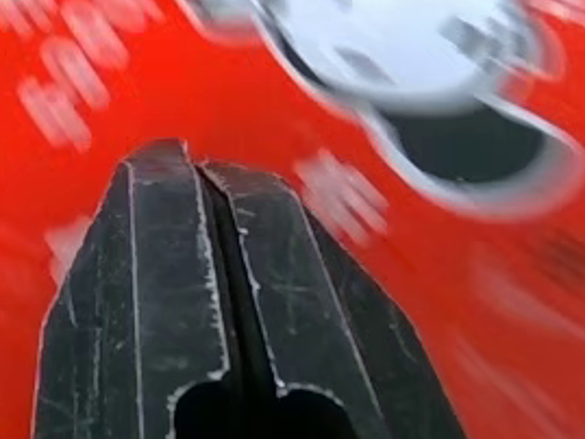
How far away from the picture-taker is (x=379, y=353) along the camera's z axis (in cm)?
7.1

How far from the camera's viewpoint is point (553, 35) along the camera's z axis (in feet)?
0.47

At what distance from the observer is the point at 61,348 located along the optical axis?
0.227 ft

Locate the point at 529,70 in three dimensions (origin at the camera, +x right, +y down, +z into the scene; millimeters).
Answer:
(36, -24, 141)

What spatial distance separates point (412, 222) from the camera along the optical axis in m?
0.13

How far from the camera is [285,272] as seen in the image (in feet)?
0.25

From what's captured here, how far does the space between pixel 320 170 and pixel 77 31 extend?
4.3 centimetres

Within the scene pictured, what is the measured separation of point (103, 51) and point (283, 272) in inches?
2.67

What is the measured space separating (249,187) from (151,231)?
0.01 meters

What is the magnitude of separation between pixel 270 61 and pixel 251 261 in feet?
0.21

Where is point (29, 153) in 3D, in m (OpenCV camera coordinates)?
(-0.038, -0.010, 0.121)

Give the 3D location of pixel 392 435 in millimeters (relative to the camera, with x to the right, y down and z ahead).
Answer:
(7, 16, 66)

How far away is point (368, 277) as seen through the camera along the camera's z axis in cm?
7.8

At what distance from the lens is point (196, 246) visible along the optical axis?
0.243 feet

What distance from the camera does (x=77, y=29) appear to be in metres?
0.13

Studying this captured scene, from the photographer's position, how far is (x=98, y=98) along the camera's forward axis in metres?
0.13
